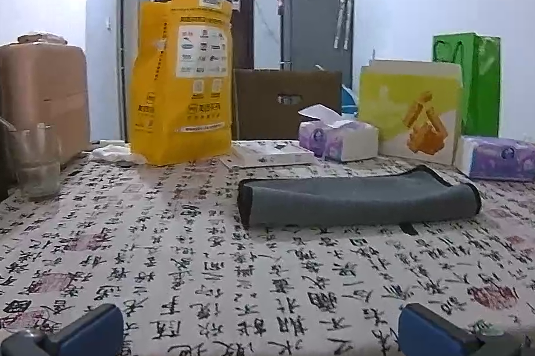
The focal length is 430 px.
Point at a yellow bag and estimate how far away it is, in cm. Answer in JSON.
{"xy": [182, 70], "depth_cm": 71.2}
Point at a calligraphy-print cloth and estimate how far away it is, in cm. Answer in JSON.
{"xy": [253, 326], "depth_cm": 28.6}
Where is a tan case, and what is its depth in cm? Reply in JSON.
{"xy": [44, 78], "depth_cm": 61.6}
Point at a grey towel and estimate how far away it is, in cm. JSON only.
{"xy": [416, 195], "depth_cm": 50.0}
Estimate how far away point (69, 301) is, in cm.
31.0
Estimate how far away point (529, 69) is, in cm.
109.6
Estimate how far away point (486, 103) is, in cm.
79.5
